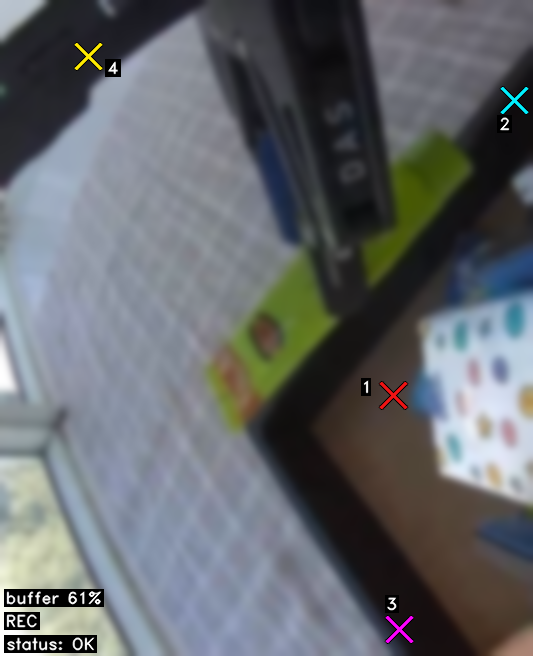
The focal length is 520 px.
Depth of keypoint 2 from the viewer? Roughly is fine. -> 239 mm
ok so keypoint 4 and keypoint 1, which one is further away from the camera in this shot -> Keypoint 1
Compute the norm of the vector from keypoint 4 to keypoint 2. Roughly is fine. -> 229 mm
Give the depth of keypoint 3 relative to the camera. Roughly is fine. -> 235 mm
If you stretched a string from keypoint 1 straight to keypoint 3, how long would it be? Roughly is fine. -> 142 mm
